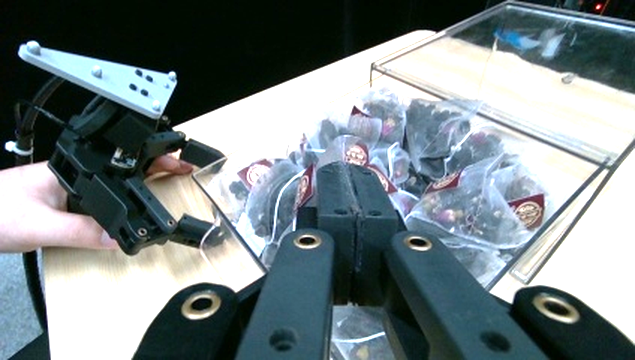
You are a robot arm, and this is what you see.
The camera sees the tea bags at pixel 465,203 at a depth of 6.0 inches.
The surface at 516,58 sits 12.8 inches from the camera.
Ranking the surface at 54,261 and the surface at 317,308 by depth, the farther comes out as the surface at 54,261.
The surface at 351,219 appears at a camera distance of 3.2 inches.
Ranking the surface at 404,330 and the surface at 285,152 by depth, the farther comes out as the surface at 285,152.
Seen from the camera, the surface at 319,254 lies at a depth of 2.7 inches.
